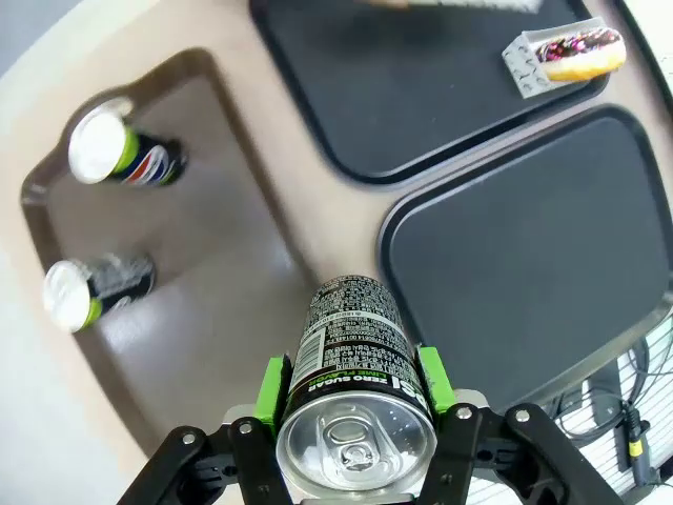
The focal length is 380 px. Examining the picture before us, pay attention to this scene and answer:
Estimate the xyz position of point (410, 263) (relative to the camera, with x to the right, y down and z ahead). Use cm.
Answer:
(7.0, 0.5, 35.6)

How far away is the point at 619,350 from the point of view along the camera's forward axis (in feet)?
1.177

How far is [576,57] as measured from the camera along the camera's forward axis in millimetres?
237

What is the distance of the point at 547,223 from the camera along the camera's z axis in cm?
34.5

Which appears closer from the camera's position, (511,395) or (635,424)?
(511,395)

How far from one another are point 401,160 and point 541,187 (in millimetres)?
146

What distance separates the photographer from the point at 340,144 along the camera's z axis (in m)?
0.341

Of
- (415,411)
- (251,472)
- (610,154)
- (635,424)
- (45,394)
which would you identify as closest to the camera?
(251,472)

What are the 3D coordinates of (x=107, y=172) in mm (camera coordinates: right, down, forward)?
(-161, -60, 231)

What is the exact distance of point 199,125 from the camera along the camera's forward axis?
0.340m

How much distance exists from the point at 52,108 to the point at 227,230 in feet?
0.934

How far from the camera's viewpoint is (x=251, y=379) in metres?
0.378

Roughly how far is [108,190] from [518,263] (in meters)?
0.431

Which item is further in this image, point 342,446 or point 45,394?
point 45,394

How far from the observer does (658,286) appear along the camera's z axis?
0.345 m

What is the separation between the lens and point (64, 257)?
36.5 centimetres

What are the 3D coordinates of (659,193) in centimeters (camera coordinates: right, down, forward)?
(38.1, -7.6, 32.8)

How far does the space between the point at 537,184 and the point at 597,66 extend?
0.448ft

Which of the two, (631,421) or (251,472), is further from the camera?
(631,421)

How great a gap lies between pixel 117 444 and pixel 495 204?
54.3 cm

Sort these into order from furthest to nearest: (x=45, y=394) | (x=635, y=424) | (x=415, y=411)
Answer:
(x=635, y=424) > (x=45, y=394) > (x=415, y=411)

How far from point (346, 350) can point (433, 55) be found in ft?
1.010

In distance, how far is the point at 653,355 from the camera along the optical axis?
1.684 feet
